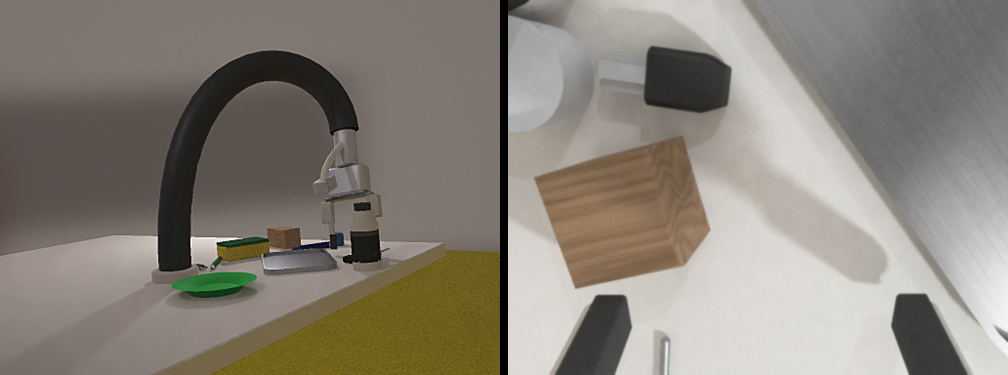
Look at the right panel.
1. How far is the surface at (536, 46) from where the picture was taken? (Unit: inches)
4.8 inches
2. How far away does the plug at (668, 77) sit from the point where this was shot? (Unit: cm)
12.4 centimetres
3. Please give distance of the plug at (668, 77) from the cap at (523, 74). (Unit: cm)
4.1 centimetres
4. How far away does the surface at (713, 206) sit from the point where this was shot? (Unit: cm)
14.6 centimetres
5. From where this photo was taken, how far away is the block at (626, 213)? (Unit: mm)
114 millimetres
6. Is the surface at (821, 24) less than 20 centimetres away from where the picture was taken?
yes
